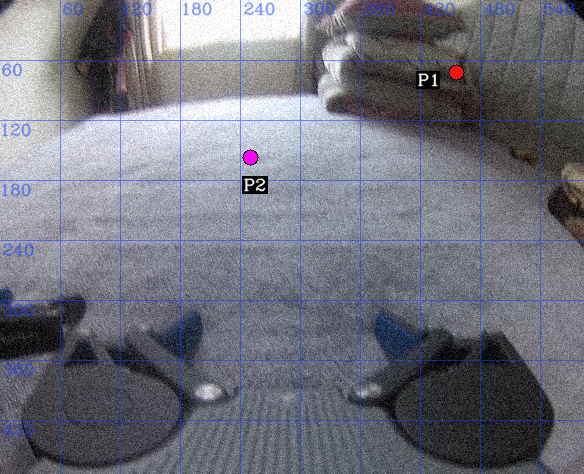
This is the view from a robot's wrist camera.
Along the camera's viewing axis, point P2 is 0.38 metres out.
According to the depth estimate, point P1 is 0.59 metres from the camera.
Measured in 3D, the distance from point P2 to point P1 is 0.74 metres.
